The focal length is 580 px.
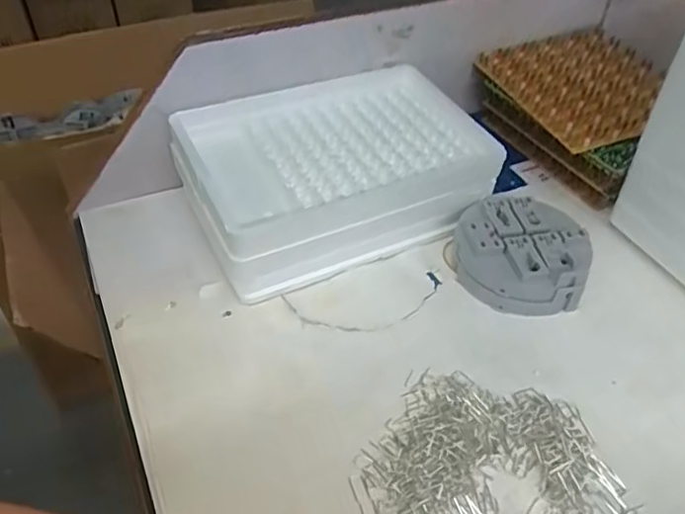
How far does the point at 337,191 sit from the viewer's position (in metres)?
0.454

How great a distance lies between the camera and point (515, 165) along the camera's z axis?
0.587 m

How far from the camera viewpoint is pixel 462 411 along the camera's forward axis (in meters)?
0.377

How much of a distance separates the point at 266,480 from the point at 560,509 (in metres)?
0.172

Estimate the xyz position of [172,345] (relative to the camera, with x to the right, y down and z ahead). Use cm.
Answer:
(-12.2, 6.3, 41.5)

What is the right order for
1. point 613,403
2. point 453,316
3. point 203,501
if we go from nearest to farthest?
point 203,501
point 613,403
point 453,316

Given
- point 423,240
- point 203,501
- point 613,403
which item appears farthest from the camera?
point 423,240

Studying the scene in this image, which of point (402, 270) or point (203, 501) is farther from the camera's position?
point (402, 270)

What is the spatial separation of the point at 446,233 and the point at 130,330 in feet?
0.866

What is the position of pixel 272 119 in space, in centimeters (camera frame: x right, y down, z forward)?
(-6.1, -12.1, 50.7)

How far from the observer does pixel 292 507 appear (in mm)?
330

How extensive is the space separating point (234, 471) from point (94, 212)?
26.6 cm

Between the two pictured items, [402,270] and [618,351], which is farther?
[402,270]

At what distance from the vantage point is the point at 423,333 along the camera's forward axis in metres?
0.427

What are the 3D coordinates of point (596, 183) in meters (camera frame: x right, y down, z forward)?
(0.233, -0.068, 0.532)

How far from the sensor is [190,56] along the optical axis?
47.1 centimetres

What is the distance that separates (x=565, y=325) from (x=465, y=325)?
76 mm

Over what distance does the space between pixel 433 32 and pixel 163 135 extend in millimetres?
279

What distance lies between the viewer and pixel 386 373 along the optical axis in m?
0.399

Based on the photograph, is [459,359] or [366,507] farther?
[459,359]

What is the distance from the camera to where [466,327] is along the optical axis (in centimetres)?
42.9

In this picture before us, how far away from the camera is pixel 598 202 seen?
1.775 feet

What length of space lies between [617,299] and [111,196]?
1.404 feet
